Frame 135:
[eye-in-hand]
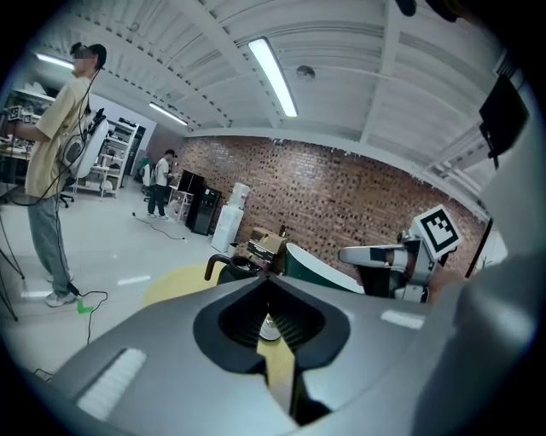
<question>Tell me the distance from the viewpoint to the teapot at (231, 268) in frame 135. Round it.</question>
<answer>The teapot at (231, 268) in frame 135 appears at a camera distance of 0.4 m.</answer>
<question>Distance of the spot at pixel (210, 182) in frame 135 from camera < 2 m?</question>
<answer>Nope.</answer>
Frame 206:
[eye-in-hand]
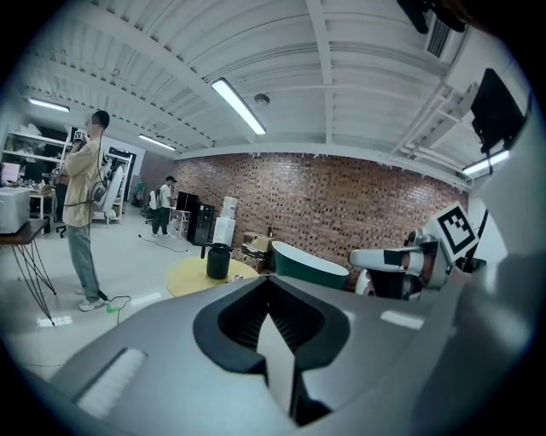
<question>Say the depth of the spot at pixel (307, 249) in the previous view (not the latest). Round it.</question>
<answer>The spot at pixel (307, 249) in the previous view (not the latest) lies at roughly 2.1 m from the camera.</answer>
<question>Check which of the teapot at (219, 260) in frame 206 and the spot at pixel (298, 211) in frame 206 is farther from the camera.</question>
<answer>Measured from the camera, the farther of the teapot at (219, 260) in frame 206 and the spot at pixel (298, 211) in frame 206 is the spot at pixel (298, 211) in frame 206.</answer>
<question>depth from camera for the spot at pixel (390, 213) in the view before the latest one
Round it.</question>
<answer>The depth of the spot at pixel (390, 213) in the view before the latest one is 1.6 m.</answer>
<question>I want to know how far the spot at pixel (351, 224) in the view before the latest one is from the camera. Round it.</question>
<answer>The spot at pixel (351, 224) in the view before the latest one sits 1.8 m from the camera.</answer>
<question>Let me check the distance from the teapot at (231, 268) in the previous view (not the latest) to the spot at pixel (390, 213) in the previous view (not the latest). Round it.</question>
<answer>A straight line from the teapot at (231, 268) in the previous view (not the latest) to the spot at pixel (390, 213) in the previous view (not the latest) would be 2.3 m long.</answer>
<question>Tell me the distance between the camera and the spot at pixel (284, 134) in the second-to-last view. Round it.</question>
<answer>The depth of the spot at pixel (284, 134) in the second-to-last view is 2.3 m.</answer>
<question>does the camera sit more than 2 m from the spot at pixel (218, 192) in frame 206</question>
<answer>Yep.</answer>
